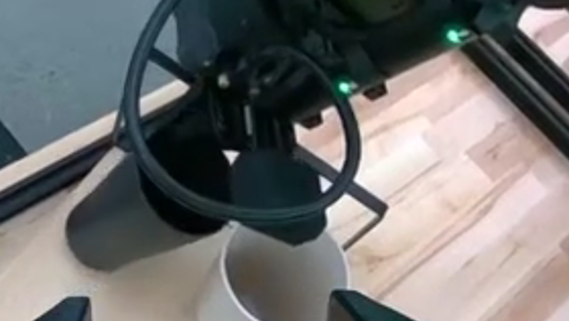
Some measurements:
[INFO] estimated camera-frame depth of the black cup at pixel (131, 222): 41.9 cm
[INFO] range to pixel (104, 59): 166.3 cm
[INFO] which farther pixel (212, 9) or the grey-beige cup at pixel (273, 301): the grey-beige cup at pixel (273, 301)
